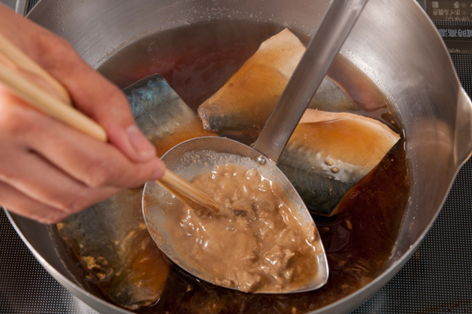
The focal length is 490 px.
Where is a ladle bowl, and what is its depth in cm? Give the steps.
Location: (205, 162)
Edge pixels: (150, 181), (317, 230)
Apparent span = sqrt((317 - 150)**2 + (230 - 181)**2) = 174 px
Real span ~ 9.3 cm
Distance from the camera = focal length * real span / apparent span = 490 * 9.3 / 174 = 26.2 cm
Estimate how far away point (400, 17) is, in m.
0.30
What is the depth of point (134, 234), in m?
0.26
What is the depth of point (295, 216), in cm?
25.3
